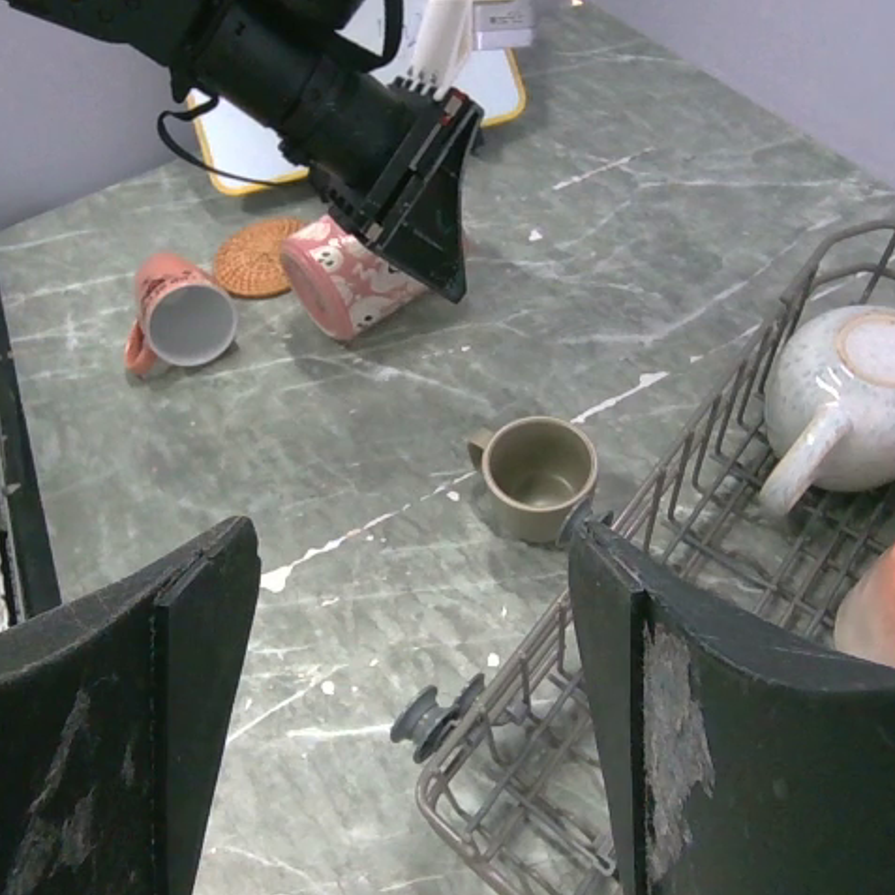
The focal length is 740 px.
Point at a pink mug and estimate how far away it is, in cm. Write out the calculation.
Position in the image: (346, 288)
Edge pixels: (317, 222), (380, 320)
Apparent size = sqrt((380 - 317)**2 + (320 - 222)**2) = 117 px
Real size ~ 8.2 cm
Distance from the camera = focal length * real size / apparent size = 740 * 8.2 / 117 = 51.9 cm
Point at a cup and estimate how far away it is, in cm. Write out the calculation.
Position in the image: (867, 383)
Edge pixels: (826, 314), (877, 485)
Apparent size = sqrt((877 - 826)**2 + (485 - 314)**2) = 178 px
Real size ~ 9.8 cm
Distance from the camera = focal length * real size / apparent size = 740 * 9.8 / 178 = 40.7 cm
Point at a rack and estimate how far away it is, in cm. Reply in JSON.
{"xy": [509, 790], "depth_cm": 37.2}
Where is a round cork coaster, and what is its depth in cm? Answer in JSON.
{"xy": [250, 271], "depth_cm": 62.9}
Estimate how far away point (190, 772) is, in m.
0.108
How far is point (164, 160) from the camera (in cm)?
78.5
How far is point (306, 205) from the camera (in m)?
0.685
